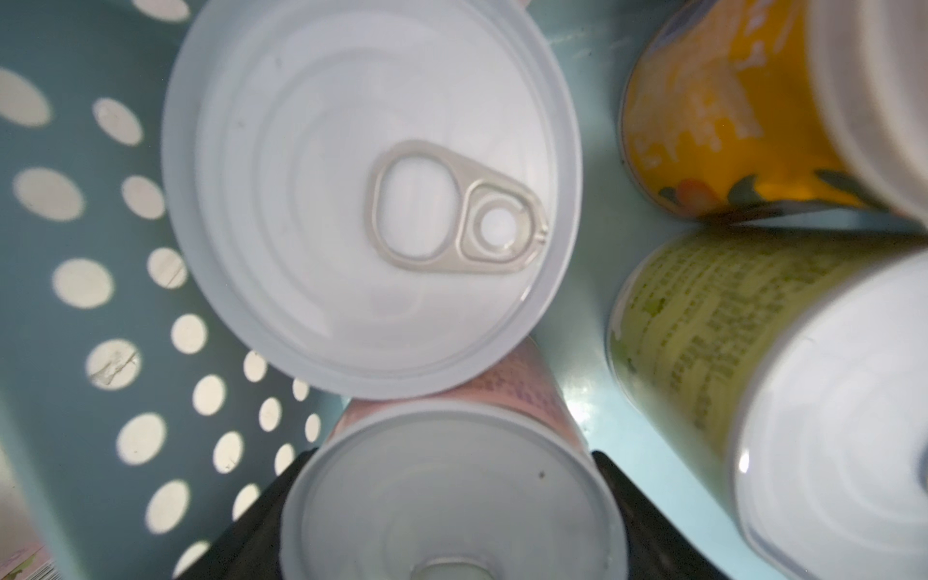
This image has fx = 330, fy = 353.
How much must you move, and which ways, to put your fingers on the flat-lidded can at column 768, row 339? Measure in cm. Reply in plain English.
It needs 6.0 centimeters right, 5.1 centimeters up and 1.1 centimeters back.
